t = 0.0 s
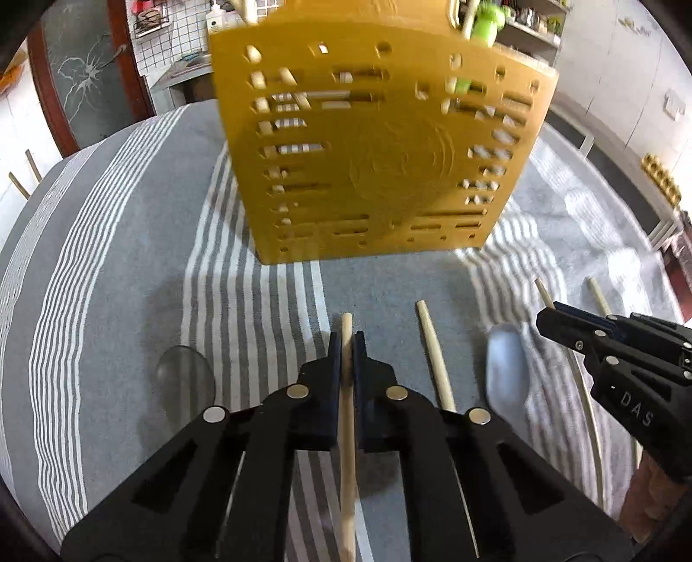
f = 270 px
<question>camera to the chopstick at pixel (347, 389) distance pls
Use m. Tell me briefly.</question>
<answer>The chopstick at pixel (347, 389) sits about 0.113 metres away.</answer>
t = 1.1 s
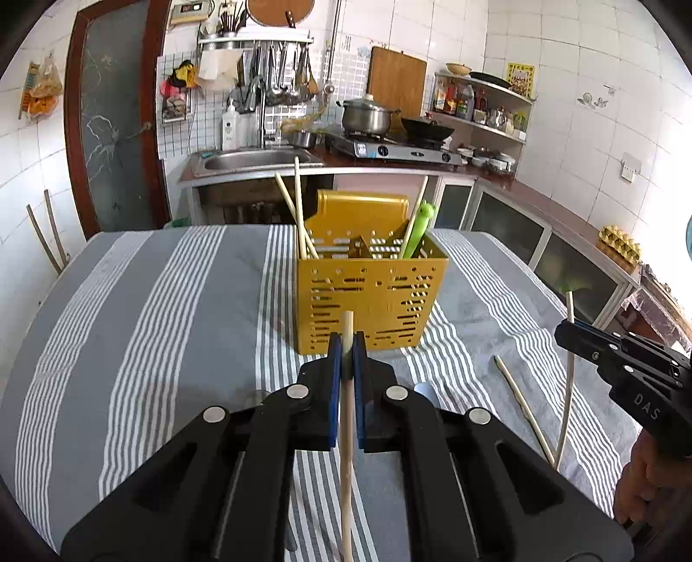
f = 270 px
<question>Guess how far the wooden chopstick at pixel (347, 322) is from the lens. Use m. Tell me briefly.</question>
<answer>The wooden chopstick at pixel (347, 322) sits about 0.129 metres away.</answer>
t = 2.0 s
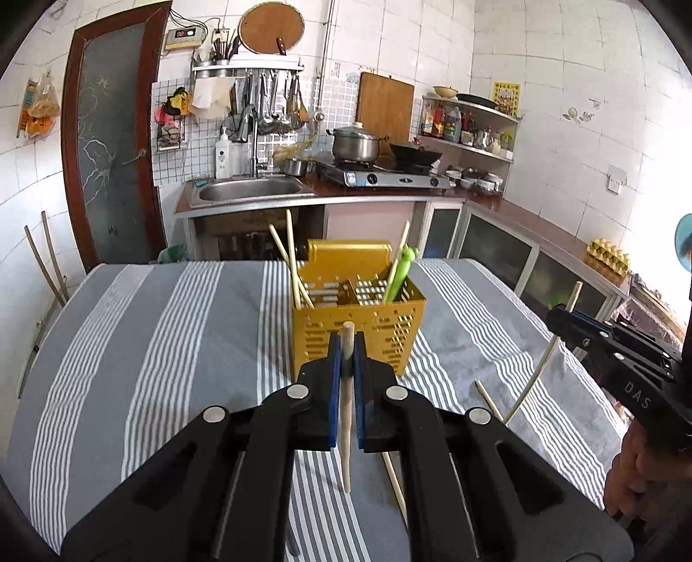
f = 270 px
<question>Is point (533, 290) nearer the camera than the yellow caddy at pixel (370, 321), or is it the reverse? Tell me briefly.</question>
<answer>The yellow caddy at pixel (370, 321) is nearer.</answer>
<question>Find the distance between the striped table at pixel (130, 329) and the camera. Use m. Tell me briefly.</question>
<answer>Estimated at 0.332 metres.</answer>
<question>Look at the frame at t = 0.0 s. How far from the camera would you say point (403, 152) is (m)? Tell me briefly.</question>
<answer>0.106 metres, roughly.</answer>
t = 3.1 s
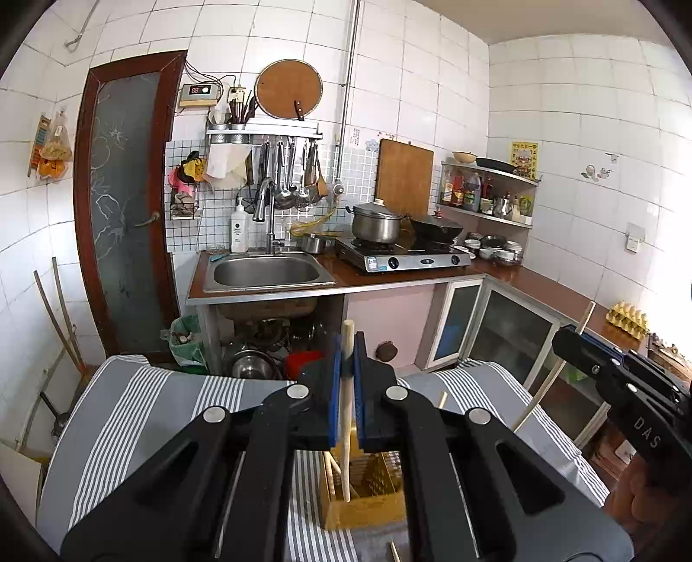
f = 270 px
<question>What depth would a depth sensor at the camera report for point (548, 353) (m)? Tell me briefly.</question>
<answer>Depth: 1.051 metres.</answer>
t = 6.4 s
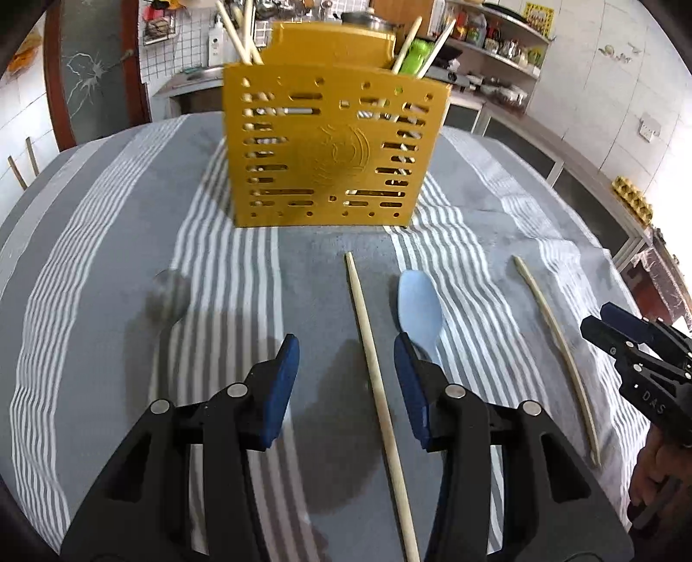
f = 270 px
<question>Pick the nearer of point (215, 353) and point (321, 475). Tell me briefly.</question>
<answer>Closer: point (321, 475)</answer>
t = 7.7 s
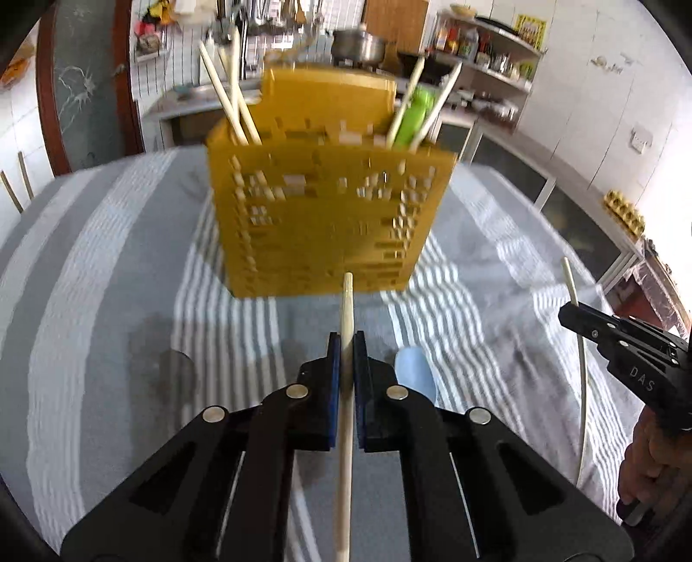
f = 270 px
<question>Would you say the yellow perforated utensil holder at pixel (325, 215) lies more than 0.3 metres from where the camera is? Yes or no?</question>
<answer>No</answer>
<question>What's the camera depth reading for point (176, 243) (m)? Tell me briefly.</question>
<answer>Somewhere near 0.229 metres.</answer>
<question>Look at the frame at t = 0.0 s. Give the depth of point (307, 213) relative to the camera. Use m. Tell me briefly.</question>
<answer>It's roughly 0.129 metres from the lens.</answer>
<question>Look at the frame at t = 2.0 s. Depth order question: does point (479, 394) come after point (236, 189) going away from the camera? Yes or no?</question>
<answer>No</answer>
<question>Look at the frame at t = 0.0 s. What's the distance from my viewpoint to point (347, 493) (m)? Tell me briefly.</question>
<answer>The depth is 0.089 metres.</answer>
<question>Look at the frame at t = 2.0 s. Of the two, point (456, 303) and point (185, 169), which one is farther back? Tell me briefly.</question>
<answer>point (185, 169)</answer>
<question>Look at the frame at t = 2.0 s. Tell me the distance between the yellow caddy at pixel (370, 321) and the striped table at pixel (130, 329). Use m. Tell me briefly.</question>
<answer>It comes to 0.391 metres.</answer>
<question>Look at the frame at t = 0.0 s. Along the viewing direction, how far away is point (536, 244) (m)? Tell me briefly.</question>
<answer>0.174 metres from the camera.</answer>
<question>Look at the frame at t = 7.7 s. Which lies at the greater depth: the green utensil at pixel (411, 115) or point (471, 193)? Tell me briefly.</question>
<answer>Point (471, 193), I'd say.</answer>
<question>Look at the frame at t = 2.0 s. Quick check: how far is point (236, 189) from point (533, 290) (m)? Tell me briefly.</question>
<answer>It comes to 1.588 metres.</answer>
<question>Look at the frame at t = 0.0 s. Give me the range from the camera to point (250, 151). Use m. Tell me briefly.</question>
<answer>Maybe 0.095 metres.</answer>
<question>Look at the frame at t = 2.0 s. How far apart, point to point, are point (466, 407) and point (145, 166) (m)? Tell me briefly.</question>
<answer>Roughly 1.652 metres.</answer>
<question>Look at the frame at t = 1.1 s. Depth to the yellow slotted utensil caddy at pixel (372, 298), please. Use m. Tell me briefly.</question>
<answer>The yellow slotted utensil caddy at pixel (372, 298) sits about 0.265 metres away.</answer>
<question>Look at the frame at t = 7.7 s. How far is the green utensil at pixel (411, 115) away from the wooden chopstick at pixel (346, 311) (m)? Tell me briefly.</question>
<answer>0.165 metres</answer>
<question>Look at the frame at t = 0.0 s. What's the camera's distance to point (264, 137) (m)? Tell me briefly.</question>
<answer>0.092 metres or so.</answer>
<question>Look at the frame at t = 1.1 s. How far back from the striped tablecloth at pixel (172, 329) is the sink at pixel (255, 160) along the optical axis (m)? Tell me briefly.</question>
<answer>Just about 0.762 metres.</answer>
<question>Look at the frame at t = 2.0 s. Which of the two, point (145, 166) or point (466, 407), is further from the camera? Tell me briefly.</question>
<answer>Point (145, 166).</answer>
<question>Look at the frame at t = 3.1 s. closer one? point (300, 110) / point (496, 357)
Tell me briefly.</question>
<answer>Point (300, 110) is nearer.</answer>
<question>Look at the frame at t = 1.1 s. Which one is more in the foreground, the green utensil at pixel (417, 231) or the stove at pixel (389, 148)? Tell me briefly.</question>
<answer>The green utensil is closest.</answer>
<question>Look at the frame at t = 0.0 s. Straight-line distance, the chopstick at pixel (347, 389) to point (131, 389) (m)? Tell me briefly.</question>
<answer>That's roughly 0.124 metres.</answer>
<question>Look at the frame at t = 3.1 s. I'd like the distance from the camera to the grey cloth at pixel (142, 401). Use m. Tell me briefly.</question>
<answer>The depth is 0.370 metres.</answer>
